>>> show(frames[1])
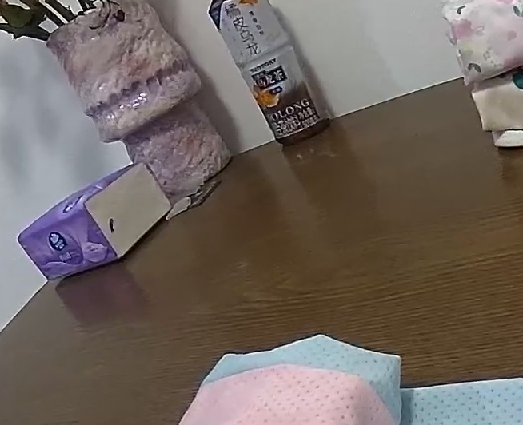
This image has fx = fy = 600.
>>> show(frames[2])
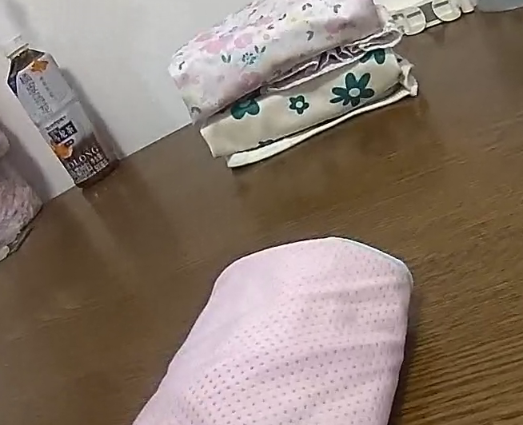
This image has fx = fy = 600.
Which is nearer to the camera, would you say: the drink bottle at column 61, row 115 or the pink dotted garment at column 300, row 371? the pink dotted garment
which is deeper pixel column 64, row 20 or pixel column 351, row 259 pixel column 64, row 20
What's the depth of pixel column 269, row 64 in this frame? 0.440 m
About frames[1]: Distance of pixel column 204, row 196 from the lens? 0.627 m
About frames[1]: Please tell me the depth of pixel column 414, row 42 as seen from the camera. 0.611 m
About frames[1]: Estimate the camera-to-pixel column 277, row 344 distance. 0.299 m
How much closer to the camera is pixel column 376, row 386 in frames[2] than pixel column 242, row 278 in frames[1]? 0.210 m
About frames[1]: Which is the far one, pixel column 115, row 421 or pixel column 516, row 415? pixel column 115, row 421
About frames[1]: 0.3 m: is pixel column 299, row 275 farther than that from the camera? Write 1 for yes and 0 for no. 1
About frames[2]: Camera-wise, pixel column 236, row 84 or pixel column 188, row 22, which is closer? pixel column 236, row 84
